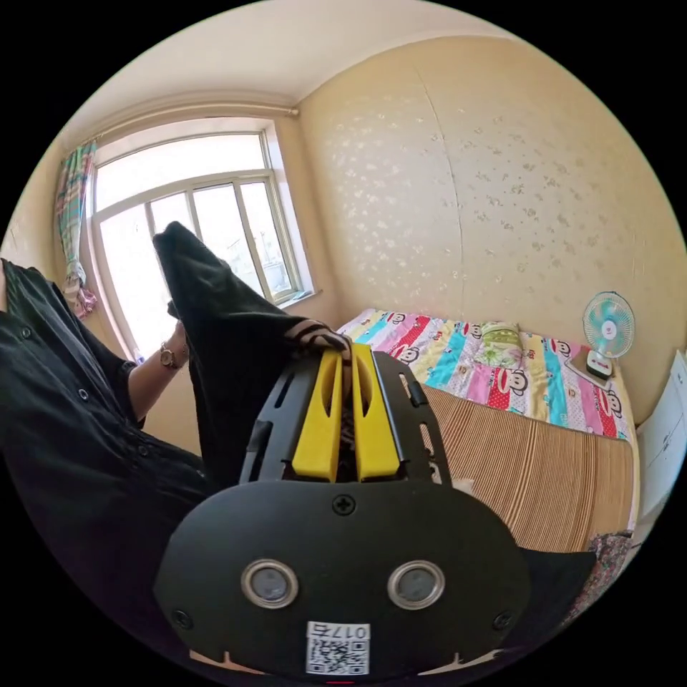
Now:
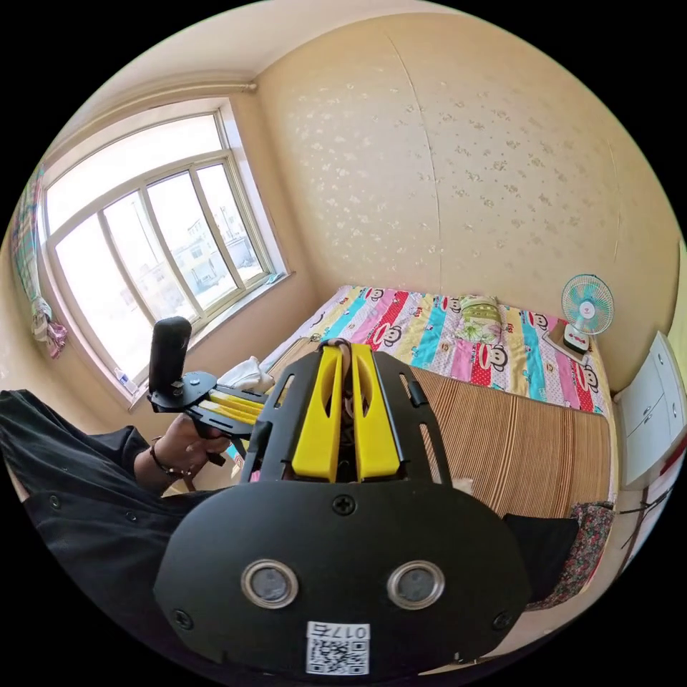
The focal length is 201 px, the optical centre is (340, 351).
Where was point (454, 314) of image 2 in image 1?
[474, 339]
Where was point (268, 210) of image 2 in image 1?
[302, 230]
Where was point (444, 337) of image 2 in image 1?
[462, 360]
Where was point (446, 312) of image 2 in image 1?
[467, 337]
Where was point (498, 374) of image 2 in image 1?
[517, 398]
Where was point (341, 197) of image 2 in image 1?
[370, 222]
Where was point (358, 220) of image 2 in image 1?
[384, 244]
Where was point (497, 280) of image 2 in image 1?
[518, 306]
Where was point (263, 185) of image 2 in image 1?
[299, 207]
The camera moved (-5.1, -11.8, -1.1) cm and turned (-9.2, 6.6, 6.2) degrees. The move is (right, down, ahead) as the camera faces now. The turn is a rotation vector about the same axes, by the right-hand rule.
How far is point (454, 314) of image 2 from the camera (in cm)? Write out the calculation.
Match in image 1: (474, 339)
Lens distortion: too large to triangulate
Estimated depth ≈ 137.6 cm
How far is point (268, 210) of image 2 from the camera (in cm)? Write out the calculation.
Match in image 1: (302, 230)
Lens distortion: too large to triangulate
Estimated depth ≈ 155.8 cm
